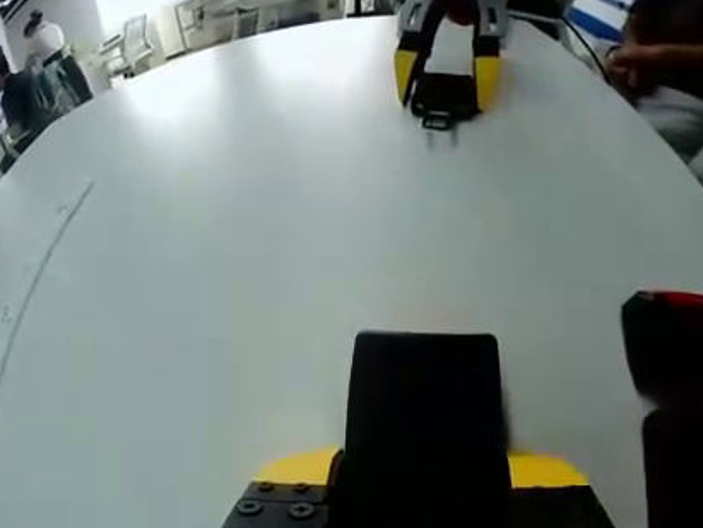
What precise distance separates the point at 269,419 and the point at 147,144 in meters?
0.34

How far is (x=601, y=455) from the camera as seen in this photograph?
10.6 cm

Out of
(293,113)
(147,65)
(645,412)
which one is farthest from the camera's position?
(147,65)

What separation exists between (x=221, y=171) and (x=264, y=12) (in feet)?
6.05

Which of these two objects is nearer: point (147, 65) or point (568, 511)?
point (568, 511)

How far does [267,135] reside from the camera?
29.4 cm

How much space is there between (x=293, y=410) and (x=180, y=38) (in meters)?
4.41

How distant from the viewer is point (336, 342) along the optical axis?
162mm

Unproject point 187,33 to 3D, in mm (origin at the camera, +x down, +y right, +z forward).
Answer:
(-2506, -1930, 3108)

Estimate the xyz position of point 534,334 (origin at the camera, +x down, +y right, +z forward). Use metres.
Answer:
(0.032, 0.082, 0.147)

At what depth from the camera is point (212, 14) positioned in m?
2.91

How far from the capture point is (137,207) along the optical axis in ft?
0.87

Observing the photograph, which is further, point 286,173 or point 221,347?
point 286,173

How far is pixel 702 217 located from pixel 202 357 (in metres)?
0.34

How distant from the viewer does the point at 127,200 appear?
27.7 cm

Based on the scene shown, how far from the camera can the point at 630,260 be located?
160 mm

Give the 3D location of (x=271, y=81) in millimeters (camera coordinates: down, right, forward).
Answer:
(-215, -103, 385)

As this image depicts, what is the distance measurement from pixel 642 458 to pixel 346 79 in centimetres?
39.9

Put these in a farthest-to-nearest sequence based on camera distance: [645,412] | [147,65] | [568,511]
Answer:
[147,65] > [645,412] > [568,511]

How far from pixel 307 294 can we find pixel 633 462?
17.3 cm

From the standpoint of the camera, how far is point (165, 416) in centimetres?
15.0

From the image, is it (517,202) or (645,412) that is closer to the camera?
(645,412)

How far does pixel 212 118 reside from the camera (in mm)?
344
